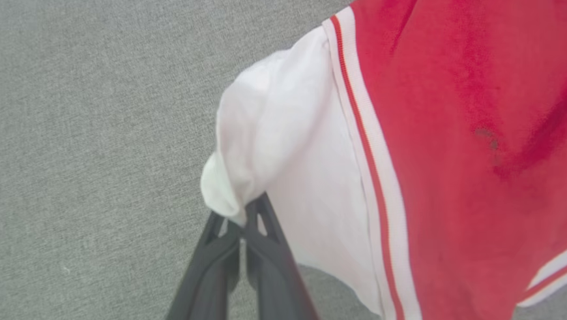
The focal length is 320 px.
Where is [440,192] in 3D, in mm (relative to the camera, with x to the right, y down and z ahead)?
(78, 17, 166)

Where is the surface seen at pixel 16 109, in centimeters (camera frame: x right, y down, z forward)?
(-18.3, -3.5, 20.0)

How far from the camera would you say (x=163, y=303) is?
164mm

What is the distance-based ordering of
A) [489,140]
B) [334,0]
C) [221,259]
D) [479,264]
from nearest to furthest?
1. [221,259]
2. [479,264]
3. [489,140]
4. [334,0]

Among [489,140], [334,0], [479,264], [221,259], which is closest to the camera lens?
[221,259]

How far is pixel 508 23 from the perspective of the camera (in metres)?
0.191

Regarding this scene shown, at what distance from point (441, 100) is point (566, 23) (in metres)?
0.090

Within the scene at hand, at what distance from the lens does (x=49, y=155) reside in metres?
0.188

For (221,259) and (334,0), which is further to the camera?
(334,0)

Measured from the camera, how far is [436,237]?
16.1 cm

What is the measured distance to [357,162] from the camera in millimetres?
171

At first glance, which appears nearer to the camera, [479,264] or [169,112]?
[479,264]

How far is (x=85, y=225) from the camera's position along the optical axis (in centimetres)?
17.5

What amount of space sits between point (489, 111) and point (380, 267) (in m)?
0.103

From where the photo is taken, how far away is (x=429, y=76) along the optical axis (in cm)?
18.3

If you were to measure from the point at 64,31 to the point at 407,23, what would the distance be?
23.0 centimetres

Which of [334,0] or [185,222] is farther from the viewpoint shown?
[334,0]

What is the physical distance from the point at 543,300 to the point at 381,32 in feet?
0.539

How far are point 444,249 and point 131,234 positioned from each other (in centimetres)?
16.5

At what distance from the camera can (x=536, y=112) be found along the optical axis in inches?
7.12

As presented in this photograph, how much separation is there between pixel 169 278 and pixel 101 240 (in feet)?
0.154

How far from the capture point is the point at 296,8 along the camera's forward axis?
0.683 ft

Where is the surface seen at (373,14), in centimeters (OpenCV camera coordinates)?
(5.2, -8.5, 19.4)
